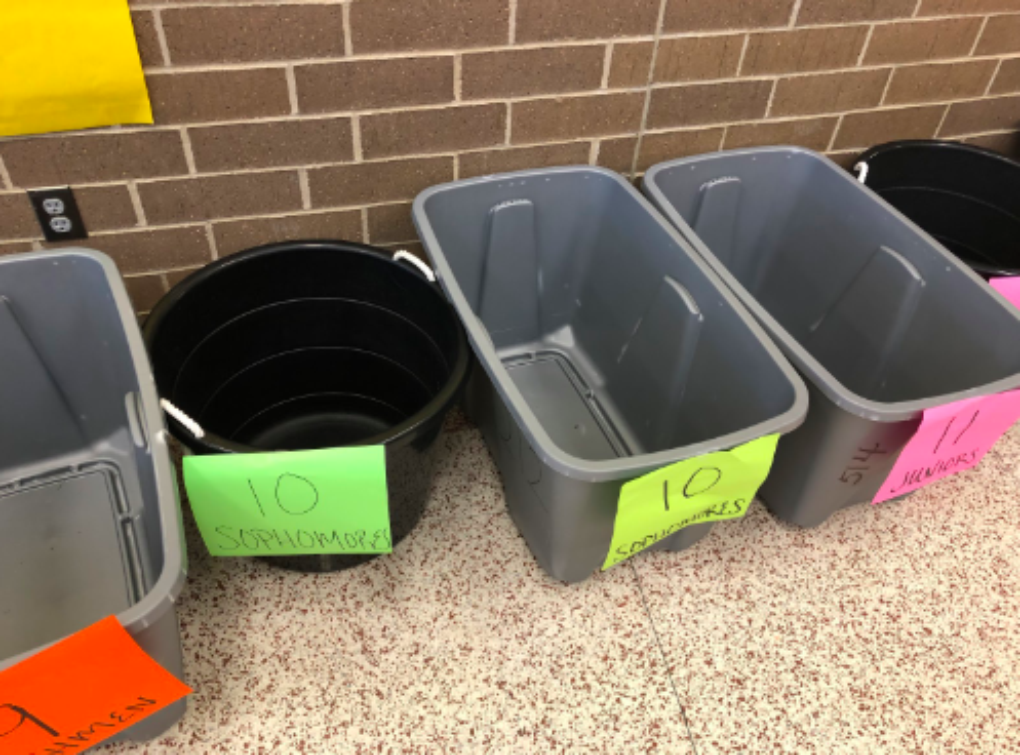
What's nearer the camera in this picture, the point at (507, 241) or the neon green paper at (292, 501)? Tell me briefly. The neon green paper at (292, 501), it seems.
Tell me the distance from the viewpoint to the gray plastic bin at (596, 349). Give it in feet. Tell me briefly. 6.5 ft, roughly.
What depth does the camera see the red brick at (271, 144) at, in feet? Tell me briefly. Depth: 5.6 ft.
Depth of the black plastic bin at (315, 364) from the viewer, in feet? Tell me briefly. Maybe 6.0 ft.
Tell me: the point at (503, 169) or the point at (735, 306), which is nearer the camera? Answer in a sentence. The point at (735, 306) sits closer.
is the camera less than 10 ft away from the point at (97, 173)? Yep.
